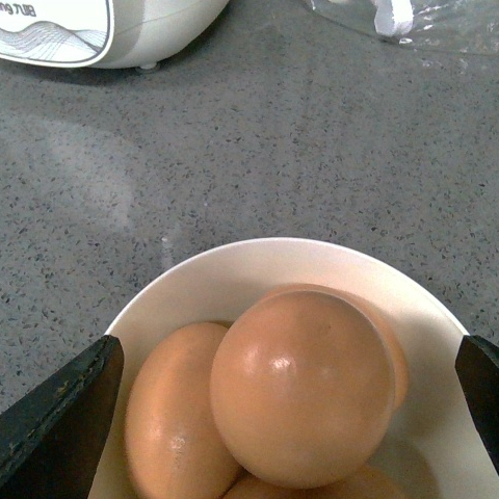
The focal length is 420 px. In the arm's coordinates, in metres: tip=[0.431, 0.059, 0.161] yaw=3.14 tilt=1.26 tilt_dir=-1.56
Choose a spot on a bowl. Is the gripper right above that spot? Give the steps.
Bowl: pixel (431, 451)
Going straight down, the gripper lands at: (279, 347)
Offset right in the image: about 0.048 m
Offset up in the image: about -0.011 m
Image right, in the arm's axes = (cos(yaw), sin(yaw)) = (cos(3.14), sin(3.14)) = (-1.000, 0.002)
Image up, in the arm's axes = (-sin(yaw), cos(yaw)) = (-0.002, -1.000)
Move = offset right * image right + offset up * image up = 0.048 * (-1.000, 0.002) + (-0.011) * (-0.002, -1.000) = (-0.048, 0.011) m
New position = tip + move = (0.431, 0.059) + (-0.048, 0.011) = (0.383, 0.070) m
Distance to move = sqrt((-0.048)^2 + 0.011^2) = 0.049 m
Lined up (within 0.02 m)? 0.049 >= 0.02, so no
